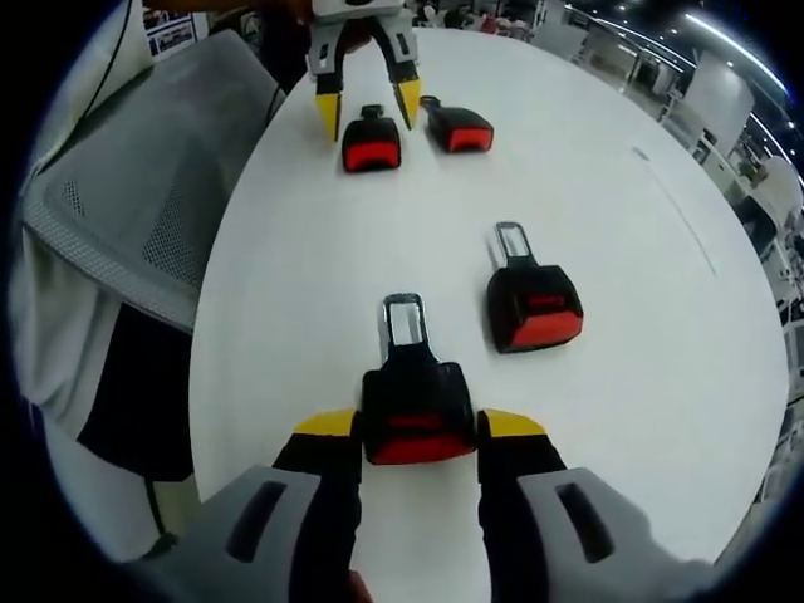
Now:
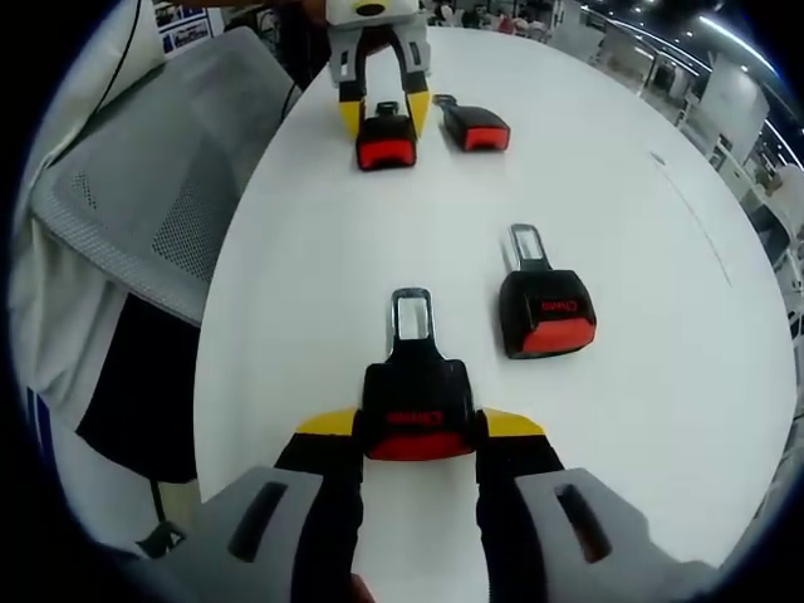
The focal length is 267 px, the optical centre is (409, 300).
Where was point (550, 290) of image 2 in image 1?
[537, 286]
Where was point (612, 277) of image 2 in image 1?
[598, 271]
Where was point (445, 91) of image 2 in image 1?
[429, 92]
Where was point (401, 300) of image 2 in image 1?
[393, 306]
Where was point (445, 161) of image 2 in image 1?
[430, 162]
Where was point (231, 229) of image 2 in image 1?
[219, 234]
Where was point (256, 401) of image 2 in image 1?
[251, 406]
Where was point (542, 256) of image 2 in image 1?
[527, 253]
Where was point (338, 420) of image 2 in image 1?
[336, 420]
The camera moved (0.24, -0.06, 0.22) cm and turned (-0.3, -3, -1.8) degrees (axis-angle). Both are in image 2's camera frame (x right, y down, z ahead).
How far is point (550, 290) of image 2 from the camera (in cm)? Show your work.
Match in image 1: (537, 286)
Lens distortion: too large to triangulate
Depth by eye ≈ 12.9 cm
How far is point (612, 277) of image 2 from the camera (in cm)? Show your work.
Match in image 1: (598, 271)
Lens distortion: too large to triangulate
Depth by eye ≈ 17.2 cm
